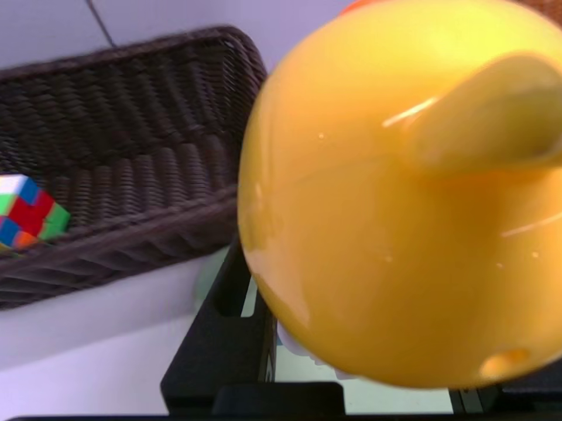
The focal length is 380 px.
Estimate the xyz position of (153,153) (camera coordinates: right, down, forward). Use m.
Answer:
(-0.126, -0.057, 0.388)

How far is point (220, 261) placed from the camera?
311 mm

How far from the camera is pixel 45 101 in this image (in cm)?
34.3

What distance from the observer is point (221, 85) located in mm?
357

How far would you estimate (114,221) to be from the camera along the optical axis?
232 mm

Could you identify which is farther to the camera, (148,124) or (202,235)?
(148,124)

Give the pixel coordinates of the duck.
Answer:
[441,193]

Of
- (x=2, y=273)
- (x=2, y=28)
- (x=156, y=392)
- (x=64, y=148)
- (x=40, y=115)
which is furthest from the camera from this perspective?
(x=64, y=148)

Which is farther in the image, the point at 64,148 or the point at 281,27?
the point at 64,148

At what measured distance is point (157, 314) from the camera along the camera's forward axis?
0.30 meters

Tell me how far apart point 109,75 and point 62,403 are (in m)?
0.26

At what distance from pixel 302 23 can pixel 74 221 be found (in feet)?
0.89

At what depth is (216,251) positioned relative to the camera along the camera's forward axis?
32.0cm

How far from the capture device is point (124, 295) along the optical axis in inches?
12.51

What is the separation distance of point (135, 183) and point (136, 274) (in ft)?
0.31

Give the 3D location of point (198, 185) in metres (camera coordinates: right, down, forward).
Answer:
(-0.074, -0.023, 0.355)

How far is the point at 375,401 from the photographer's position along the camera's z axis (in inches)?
9.29

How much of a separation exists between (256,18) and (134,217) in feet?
0.70
